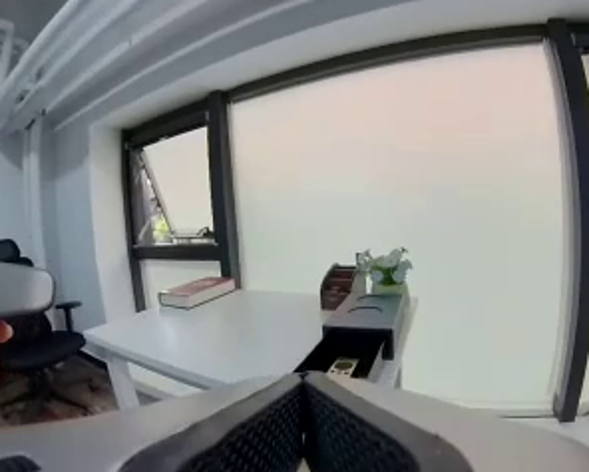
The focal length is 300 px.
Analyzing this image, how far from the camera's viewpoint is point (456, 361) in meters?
1.203

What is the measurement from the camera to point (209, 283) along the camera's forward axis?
117.9 centimetres

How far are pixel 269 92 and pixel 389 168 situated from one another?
2.440 feet

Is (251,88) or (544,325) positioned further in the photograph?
(251,88)

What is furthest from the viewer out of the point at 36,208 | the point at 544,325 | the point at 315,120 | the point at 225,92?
the point at 36,208

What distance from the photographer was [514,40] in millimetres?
926

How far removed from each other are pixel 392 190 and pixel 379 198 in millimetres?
71

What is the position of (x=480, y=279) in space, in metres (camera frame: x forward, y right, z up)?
(1.130, 0.778, -0.188)

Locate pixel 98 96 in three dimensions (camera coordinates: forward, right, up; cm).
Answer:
(166.2, -128.3, 89.8)

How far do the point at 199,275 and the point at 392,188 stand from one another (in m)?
1.225

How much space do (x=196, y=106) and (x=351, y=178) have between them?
40.22 inches

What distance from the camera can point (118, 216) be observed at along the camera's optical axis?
1938 mm

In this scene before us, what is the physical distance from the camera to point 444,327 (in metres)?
1.218

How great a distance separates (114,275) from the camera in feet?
6.213

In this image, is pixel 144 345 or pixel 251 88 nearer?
pixel 144 345

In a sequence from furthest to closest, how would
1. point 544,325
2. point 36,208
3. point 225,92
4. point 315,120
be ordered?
point 36,208 → point 225,92 → point 315,120 → point 544,325

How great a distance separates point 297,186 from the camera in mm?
1471

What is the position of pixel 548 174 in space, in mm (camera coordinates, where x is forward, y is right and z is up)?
(965, 1011, 242)

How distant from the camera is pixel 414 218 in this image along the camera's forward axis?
1.234 metres

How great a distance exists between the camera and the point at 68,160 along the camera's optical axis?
1907 millimetres

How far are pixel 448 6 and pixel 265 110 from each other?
98.7 centimetres

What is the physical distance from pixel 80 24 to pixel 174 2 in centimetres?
45.3
